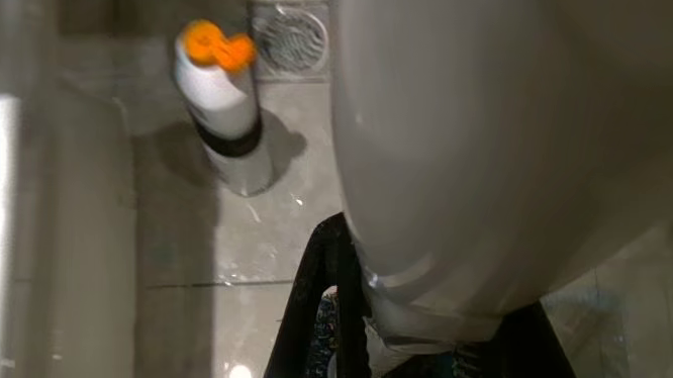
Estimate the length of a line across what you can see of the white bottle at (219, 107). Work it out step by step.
True span ≈ 5.6 cm
Edge pixels: (191, 112), (257, 102)
Span in pixels = √((257 - 191)² + (112 - 102)²) = 67 px
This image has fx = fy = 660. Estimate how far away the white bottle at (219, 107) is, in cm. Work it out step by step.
Distance from the camera = focal length × true span / span in pixels = 660 × 5.6 / 67 = 55.2 cm
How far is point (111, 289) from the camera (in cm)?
66.9
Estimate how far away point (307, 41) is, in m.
0.787
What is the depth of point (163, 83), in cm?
77.5
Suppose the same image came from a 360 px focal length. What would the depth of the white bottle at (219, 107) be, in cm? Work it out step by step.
Distance from the camera = focal length × true span / span in pixels = 360 × 5.6 / 67 = 30.1 cm
